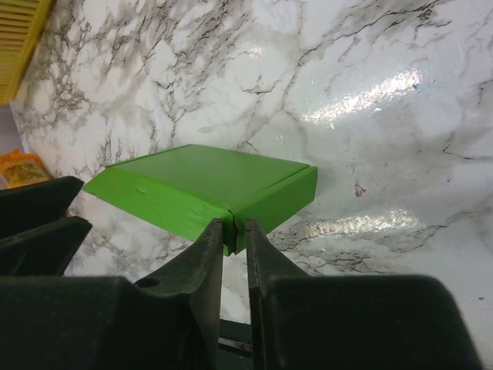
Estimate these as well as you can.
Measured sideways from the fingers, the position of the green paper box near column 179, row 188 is 33 millimetres left.
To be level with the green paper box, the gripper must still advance 28 millimetres.
